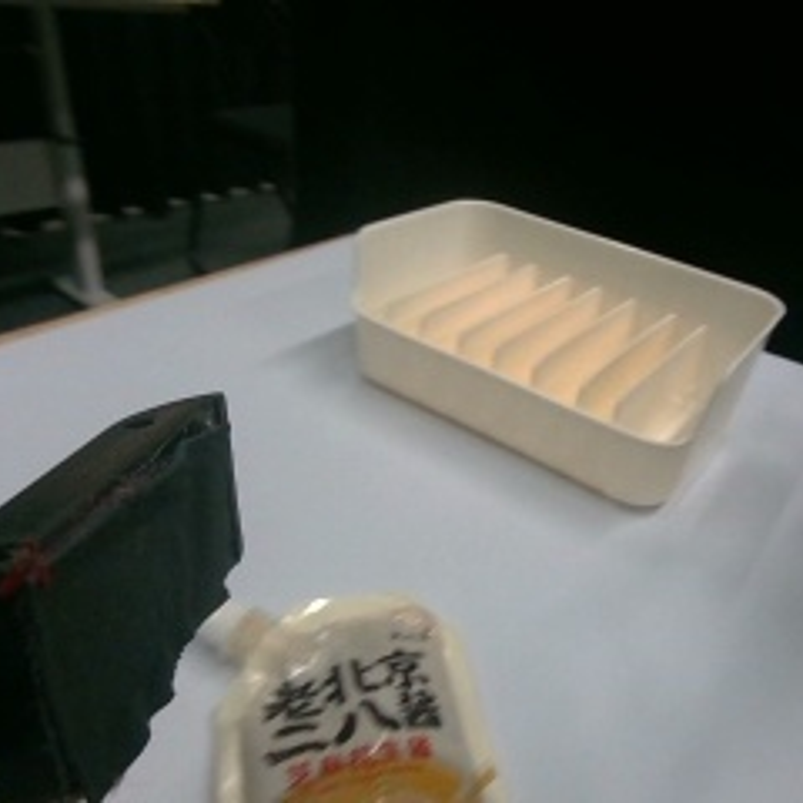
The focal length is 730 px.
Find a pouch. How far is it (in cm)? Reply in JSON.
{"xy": [363, 717], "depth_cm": 24.4}
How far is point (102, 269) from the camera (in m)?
1.951
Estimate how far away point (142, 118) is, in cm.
218.9
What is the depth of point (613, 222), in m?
1.017
